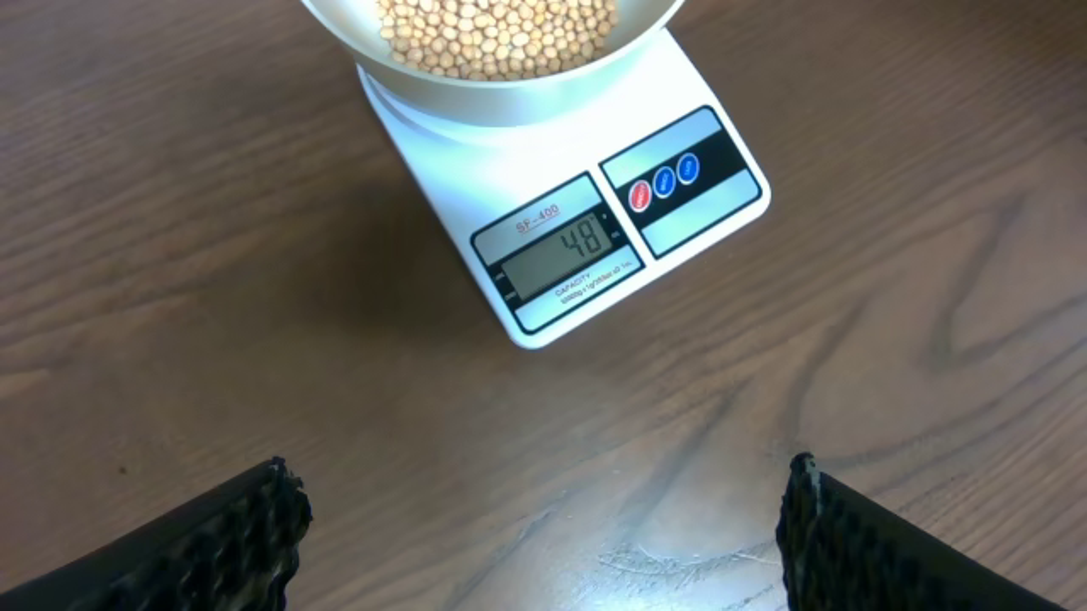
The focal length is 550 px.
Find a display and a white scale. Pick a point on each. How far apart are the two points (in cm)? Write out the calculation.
Display: pixel (580, 243), depth ≈ 26.9 cm
White scale: pixel (583, 197), depth ≈ 27.1 cm
Gap in the image plane ≈ 2.3 cm
Depth gap = 27.1 - 26.9 = 0.2 cm
Distance = √(gap in the image plane² + depth gap²) = √(2.3² + 0.2²) = 2.3 cm
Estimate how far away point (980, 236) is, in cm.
30.1
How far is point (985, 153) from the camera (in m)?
0.311
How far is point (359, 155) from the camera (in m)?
0.291
